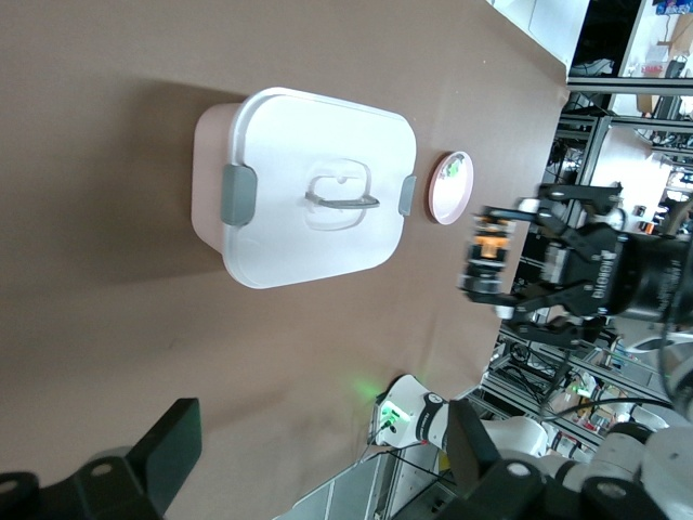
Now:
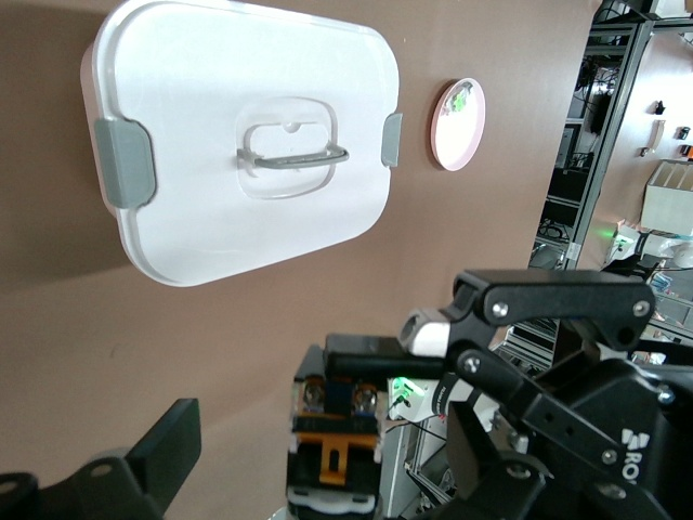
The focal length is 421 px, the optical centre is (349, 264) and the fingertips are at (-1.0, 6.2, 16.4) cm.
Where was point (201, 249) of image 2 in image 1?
[273, 261]
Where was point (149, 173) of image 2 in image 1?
[252, 203]
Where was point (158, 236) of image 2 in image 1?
[248, 247]
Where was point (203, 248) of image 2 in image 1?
[274, 260]
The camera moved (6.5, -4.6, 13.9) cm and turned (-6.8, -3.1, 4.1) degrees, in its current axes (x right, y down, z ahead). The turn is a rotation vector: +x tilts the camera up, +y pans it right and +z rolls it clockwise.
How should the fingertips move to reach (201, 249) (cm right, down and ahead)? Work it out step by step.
In image 1: (273, 261)
Lens distortion: small
Corrected for the turn = (273, 261) rotated by (6.8, 3.1, -4.1) degrees = (294, 216)
Disparity in x = 294 - 201 = 93 px
Pixels from centre = 294 - 349 = -55 px
Depth = (focal length * move right - pixels from centre * move ahead) / disparity = (421 * 6.5 - (-55) * 13.9) / 93 = (2736.5 - (-764.5)) / 93 = 3501 / 93 = 37.6 cm
Right of the camera = (x - centre x) * depth / focal length = (201 - 349) * 37.6 / 421 = -13.2 cm
Down from the camera = (y - centre y) * depth / focal length = (249 - 264) * 37.6 / 421 = -1.3 cm
Offset = (right, down, depth) - fingertips = (-13.2, -1.3, 37.6) - (-1.0, 6.2, 16.4) = (-12.2, -7.5, 21.2) cm
Would closing now pinch that exact spot? no
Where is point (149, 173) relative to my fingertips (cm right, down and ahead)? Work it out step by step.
In image 1: (252, 203)
Lens distortion: small
Corrected for the turn = (252, 203) rotated by (6.8, 3.1, -4.1) degrees = (268, 158)
Disparity in x = 268 - 149 = 119 px
Pixels from centre = 268 - 349 = -81 px
Depth = (focal length * move right - pixels from centre * move ahead) / disparity = (421 * 6.5 - (-81) * 13.9) / 119 = (2736.5 - (-1125.9)) / 119 = 3862.4 / 119 = 32.5 cm
Right of the camera ≈ -15.6 cm
Down from the camera ≈ -7.1 cm
Offset = (right, down, depth) - fingertips = (-15.6, -7.1, 32.5) - (-1.0, 6.2, 16.4) = (-14.6, -13.3, 16.1) cm
Would closing now pinch that exact spot? no
